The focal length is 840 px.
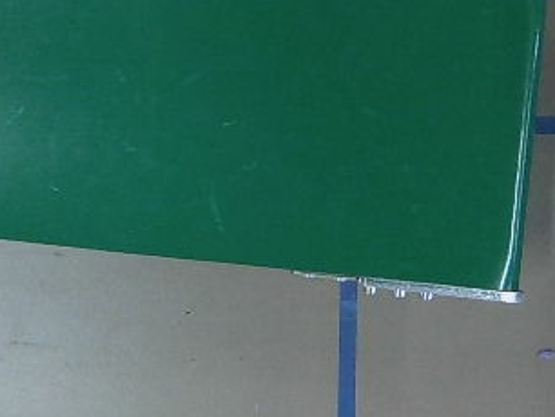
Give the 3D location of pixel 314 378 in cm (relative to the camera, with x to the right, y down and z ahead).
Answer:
(2.1, 9.7, 49.2)

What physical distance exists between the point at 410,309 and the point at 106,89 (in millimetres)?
213

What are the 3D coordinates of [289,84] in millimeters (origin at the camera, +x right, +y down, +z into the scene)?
(6, -62, 414)

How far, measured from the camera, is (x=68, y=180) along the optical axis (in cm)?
41.7

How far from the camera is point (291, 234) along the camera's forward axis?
0.420m

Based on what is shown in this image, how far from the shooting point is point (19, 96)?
0.413 meters

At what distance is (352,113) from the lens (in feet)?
1.365

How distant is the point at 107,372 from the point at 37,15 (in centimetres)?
20.8

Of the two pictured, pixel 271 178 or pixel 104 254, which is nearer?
pixel 271 178

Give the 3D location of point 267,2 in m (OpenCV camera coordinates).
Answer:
(-0.005, -0.102, 0.410)

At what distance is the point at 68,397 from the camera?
49.1 cm

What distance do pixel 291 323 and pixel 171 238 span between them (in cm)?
10.5

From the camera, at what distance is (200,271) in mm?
485

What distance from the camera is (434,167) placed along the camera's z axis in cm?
41.8

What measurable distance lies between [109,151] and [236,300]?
0.123m

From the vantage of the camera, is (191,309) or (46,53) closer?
(46,53)

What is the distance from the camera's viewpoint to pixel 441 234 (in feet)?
1.378

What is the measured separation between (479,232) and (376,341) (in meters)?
0.105

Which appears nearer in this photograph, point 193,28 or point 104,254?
point 193,28

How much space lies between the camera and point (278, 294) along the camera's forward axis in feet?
1.599

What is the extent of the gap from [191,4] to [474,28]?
0.461 ft
